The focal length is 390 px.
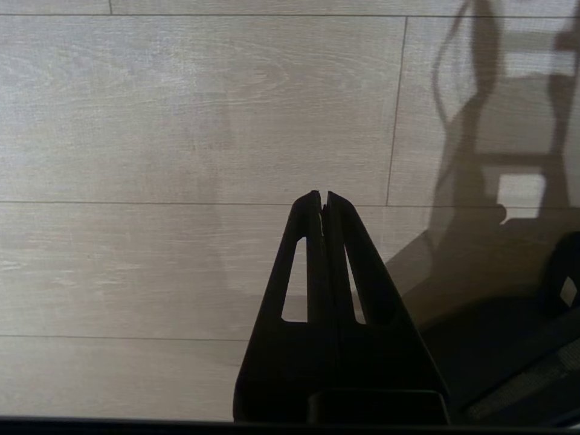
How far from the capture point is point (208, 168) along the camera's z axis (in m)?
0.438

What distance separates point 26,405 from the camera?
1.904ft

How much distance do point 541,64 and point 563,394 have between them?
30.8cm

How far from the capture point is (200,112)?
415 mm

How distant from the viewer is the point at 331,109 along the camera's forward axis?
41.2 cm

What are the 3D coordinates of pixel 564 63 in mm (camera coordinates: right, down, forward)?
(274, -154, 391)

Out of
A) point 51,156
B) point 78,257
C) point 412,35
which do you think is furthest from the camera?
point 78,257

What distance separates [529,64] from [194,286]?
0.444 m

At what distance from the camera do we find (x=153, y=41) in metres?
0.390

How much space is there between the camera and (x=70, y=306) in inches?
20.18

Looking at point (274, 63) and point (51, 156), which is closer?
point (274, 63)

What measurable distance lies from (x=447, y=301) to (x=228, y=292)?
0.280 m

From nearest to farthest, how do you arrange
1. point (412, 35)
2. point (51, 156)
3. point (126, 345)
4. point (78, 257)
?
point (412, 35), point (51, 156), point (78, 257), point (126, 345)

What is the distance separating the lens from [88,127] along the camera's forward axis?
423mm

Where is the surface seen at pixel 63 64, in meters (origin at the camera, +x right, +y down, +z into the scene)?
(-0.232, -0.156, 0.399)

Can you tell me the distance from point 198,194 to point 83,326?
0.257 m

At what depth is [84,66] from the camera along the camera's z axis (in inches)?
15.73

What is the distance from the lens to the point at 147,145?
1.409 ft

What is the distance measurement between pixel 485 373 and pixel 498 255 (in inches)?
7.72

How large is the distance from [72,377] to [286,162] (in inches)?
17.47

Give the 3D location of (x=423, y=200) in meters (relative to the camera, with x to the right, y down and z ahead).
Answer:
(0.152, -0.019, 0.449)

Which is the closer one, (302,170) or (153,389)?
(302,170)

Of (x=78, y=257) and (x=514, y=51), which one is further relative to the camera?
(x=78, y=257)
